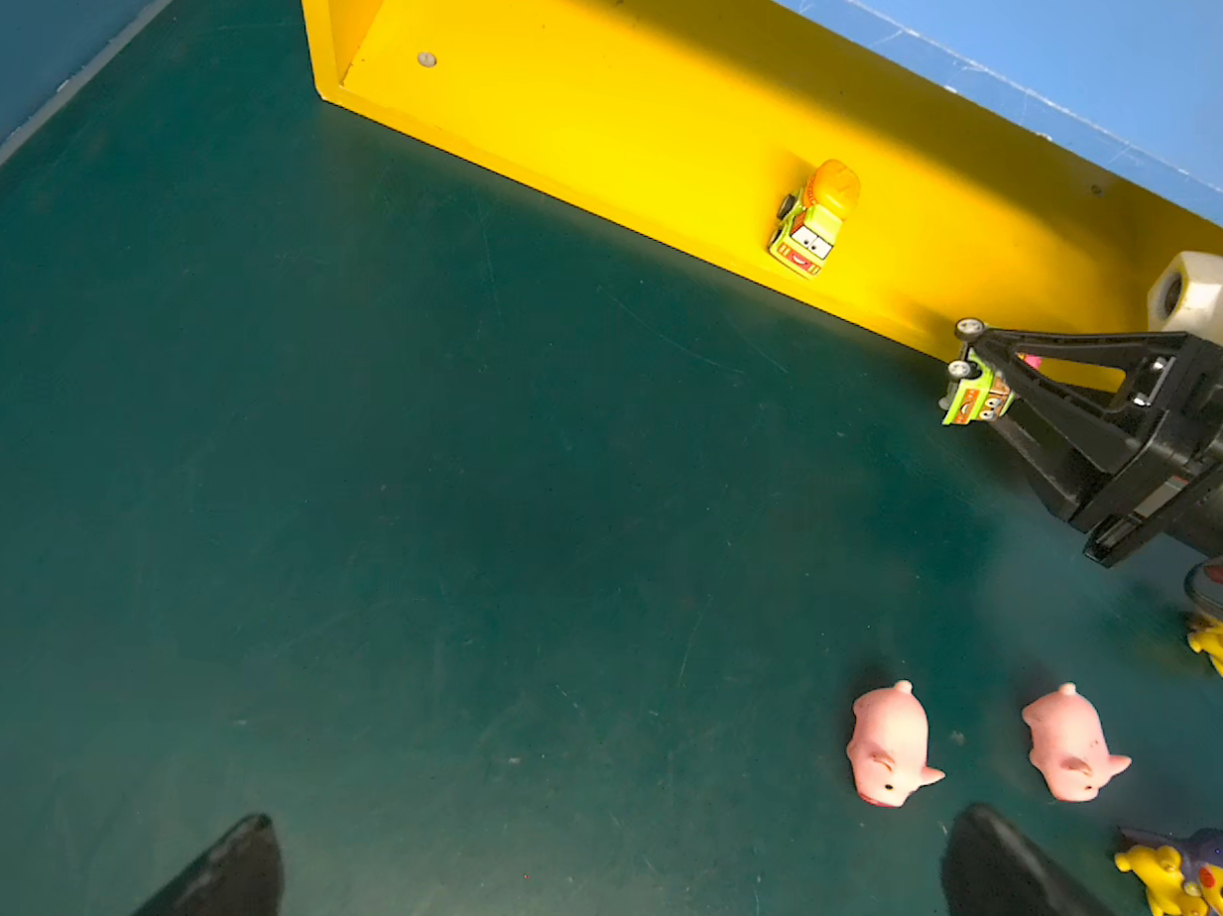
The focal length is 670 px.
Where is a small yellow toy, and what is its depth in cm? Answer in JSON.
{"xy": [812, 216], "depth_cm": 33.0}
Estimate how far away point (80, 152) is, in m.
0.287
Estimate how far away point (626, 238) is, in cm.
34.8
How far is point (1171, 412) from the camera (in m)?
0.254
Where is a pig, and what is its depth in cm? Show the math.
Position in the image: (892, 721)
Edges: (850, 758), (927, 735)
Size in the image = √((927 − 850)² + (758 − 735)²) = 80 px
Physical size ≈ 3.4 cm
Depth = focal length × physical size ÷ size in the image = 670 × 3.4 ÷ 80 = 28.5 cm
